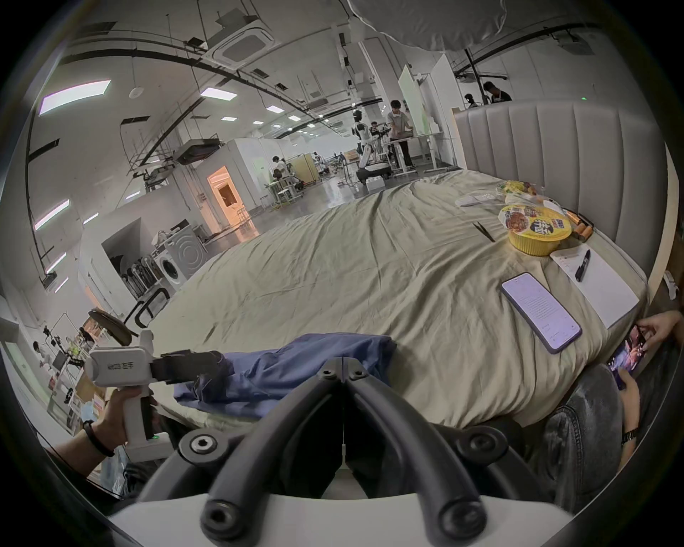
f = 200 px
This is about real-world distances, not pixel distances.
[request] Tell me the distance between point 429,225 and point 402,137. Roughly is fine. Reply in plain English.
[reply] Measured point to point, point 429,225 and point 402,137 are 387 centimeters apart.
[request] How far away does point 429,225 sit from the point where this was shot? Roughly is fine. Reply in plain English.
[reply] The z-distance from the camera to point 429,225 is 56 centimeters.
[request] Depth-wise, point 394,363 or point 328,264: which comes first? Reply in plain English.
[reply] Between point 328,264 and point 394,363, the nearer to the camera turns out to be point 394,363.
[request] Depth estimate for point 402,137, please. Roughly is fine. Reply in plain English.
[reply] From where the picture was taken, point 402,137 is about 331 centimeters away.
[request] distance from point 394,363 to point 384,421? Roughly is fine. Reply in plain English.
[reply] Taking depth into account, point 394,363 and point 384,421 are 23 centimeters apart.
[request] distance camera point 204,219
Roughly is fine. Reply in plain English.
[reply] Point 204,219 is at a depth of 630 centimeters.
[request] If I drew a straight line from point 204,219 to point 457,241, how long would it be? Roughly is fine. Reply in plain English.
[reply] Straight-line distance, point 204,219 to point 457,241: 825 centimeters.
